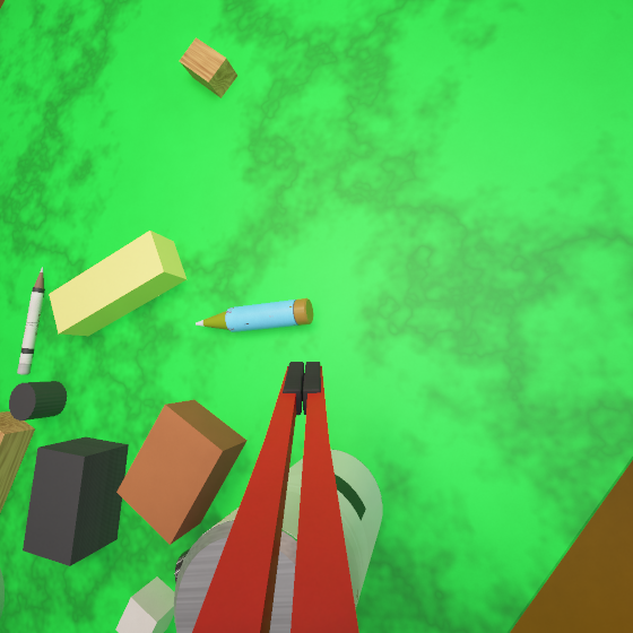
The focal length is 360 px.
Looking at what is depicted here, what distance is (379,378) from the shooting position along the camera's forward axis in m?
0.240

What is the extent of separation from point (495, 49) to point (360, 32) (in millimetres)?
102

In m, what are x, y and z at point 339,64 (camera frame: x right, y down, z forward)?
(0.018, -0.196, 0.278)

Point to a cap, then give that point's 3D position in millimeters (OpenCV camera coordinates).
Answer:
(37,400), at (-231, 70, 296)

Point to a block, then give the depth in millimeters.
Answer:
(181, 468), 239 millimeters

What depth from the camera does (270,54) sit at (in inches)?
11.77

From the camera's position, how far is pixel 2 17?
419mm

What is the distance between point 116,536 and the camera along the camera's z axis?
0.285m

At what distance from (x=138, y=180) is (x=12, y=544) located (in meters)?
0.344

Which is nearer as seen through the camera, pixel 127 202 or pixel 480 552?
pixel 480 552

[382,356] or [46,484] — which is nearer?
[382,356]

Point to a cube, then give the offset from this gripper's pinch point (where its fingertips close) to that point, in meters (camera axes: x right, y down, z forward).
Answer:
(148, 609), offset (-0.110, 0.176, 0.083)

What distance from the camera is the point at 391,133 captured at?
0.259 metres

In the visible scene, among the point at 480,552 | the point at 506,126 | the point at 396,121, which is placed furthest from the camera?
the point at 396,121

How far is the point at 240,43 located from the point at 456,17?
0.579ft

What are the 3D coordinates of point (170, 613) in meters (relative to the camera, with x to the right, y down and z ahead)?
(-0.104, 0.211, 0.255)

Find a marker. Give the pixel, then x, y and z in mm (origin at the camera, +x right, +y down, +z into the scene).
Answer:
(262,315), at (-38, 0, 251)

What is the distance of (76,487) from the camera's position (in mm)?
255

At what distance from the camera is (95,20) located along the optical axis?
0.370 m

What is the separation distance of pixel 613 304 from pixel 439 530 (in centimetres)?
16.9

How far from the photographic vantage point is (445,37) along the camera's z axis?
25.5 centimetres

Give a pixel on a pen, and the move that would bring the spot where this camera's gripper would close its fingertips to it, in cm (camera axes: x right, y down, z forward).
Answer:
(32, 326), offset (-26.0, -1.6, 17.1)
